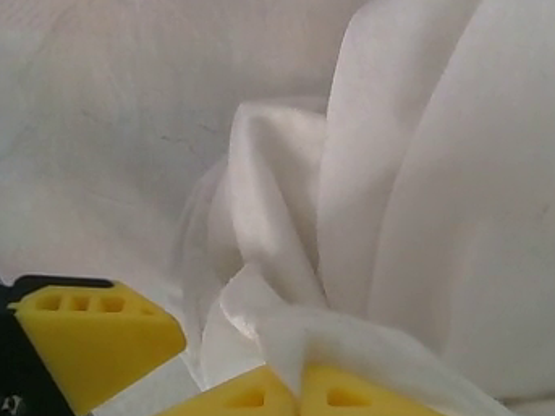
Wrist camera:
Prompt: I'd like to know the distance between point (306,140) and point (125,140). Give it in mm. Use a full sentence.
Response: The distance of point (306,140) from point (125,140) is about 230 mm.

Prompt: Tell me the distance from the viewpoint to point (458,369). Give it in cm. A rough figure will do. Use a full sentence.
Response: The distance from the camera to point (458,369) is 16 cm.

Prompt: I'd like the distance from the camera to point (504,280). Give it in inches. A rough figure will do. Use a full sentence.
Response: Point (504,280) lies at roughly 6 in from the camera.

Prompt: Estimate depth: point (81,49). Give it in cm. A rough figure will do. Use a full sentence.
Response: In camera coordinates, point (81,49) has a depth of 44 cm.

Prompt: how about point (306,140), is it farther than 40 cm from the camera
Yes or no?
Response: no

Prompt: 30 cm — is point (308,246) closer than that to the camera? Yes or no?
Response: yes

